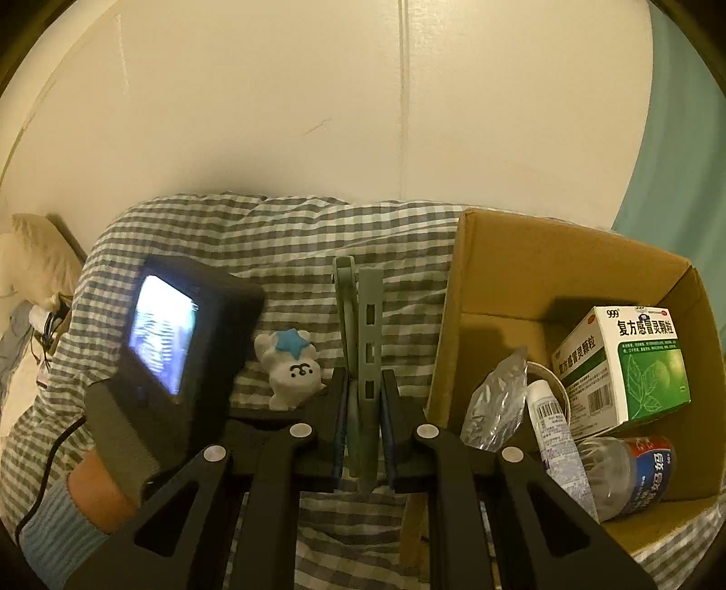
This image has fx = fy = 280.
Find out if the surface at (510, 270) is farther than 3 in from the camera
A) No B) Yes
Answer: B) Yes
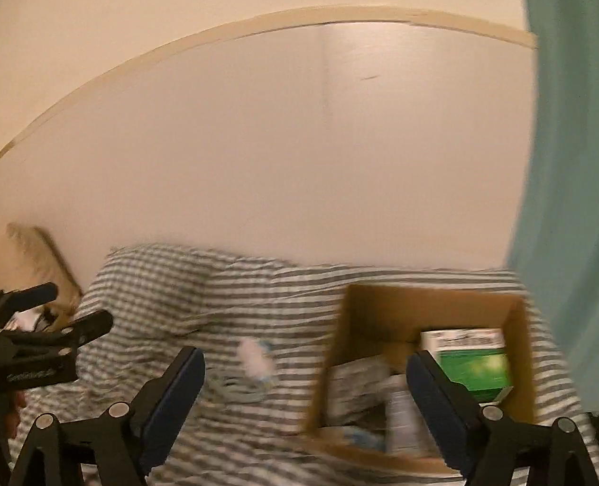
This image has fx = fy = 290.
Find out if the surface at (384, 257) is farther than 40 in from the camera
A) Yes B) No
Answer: B) No
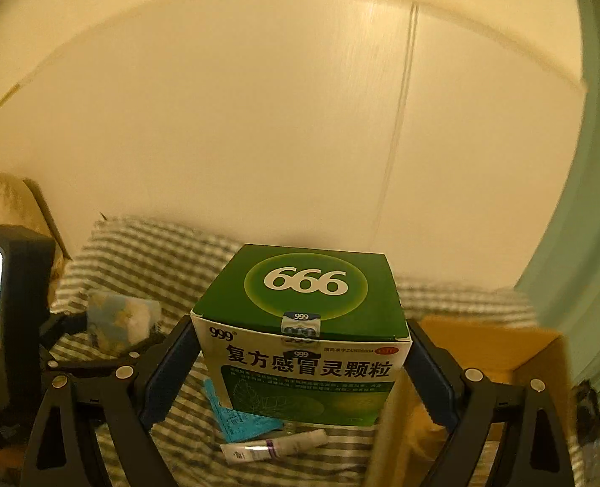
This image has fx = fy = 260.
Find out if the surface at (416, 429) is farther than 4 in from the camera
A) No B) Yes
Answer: B) Yes
